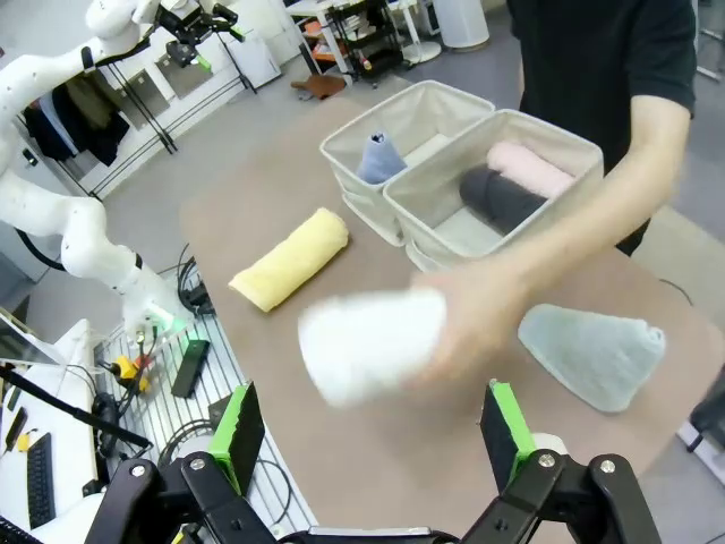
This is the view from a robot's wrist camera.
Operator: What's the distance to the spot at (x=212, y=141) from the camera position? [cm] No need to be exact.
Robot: Its depth is about 348 cm.
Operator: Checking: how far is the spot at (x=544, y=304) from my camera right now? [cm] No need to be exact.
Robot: Around 56 cm.
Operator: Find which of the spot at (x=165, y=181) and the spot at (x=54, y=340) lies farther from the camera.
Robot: The spot at (x=165, y=181), I'd say.
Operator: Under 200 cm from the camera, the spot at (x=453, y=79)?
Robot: no
